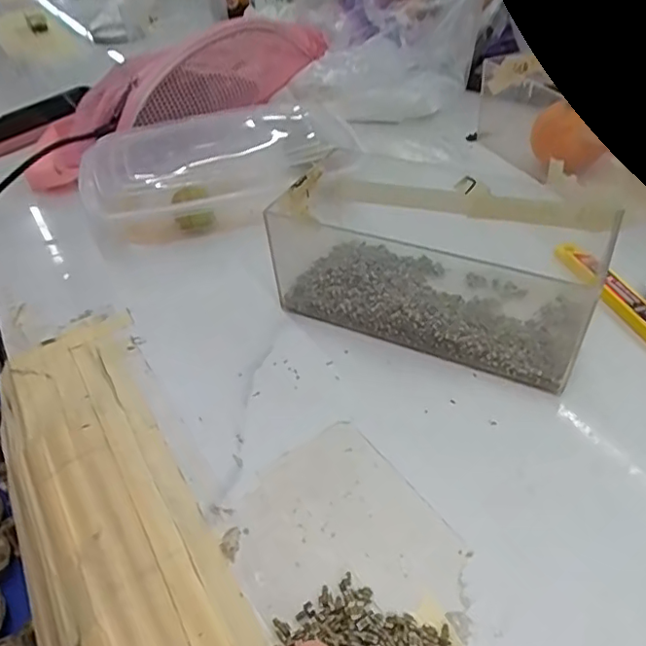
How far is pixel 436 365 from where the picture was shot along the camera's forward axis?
12.59 inches

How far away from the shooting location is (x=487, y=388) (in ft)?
1.000

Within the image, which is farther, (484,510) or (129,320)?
(129,320)

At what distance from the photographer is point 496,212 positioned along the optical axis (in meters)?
0.345

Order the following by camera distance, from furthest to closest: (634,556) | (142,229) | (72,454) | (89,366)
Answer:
(142,229) > (89,366) > (72,454) > (634,556)

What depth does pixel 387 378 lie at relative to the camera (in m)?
0.314

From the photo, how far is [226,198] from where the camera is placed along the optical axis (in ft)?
1.409

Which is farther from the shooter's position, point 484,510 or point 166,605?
point 484,510

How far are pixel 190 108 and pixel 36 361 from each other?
31.2 cm

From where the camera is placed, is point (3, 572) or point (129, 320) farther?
point (3, 572)

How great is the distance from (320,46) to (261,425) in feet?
1.619

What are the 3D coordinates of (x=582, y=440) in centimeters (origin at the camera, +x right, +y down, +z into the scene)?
(12.6, 5.7, 27.8)

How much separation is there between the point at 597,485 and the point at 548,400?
5.0 cm

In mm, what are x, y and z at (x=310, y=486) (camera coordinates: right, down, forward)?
(-6, 77, 267)

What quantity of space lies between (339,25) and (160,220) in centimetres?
29.7

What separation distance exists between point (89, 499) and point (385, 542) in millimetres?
137

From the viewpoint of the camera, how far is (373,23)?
533 mm

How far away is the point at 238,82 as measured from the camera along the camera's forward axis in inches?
22.71

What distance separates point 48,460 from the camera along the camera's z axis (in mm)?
282

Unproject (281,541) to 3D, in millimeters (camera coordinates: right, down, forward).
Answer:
(-18, 95, 249)

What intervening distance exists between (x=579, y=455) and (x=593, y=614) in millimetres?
75

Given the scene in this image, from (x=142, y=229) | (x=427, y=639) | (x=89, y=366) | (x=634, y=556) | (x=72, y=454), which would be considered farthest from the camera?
(x=142, y=229)

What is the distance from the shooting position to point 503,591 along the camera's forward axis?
0.227 meters
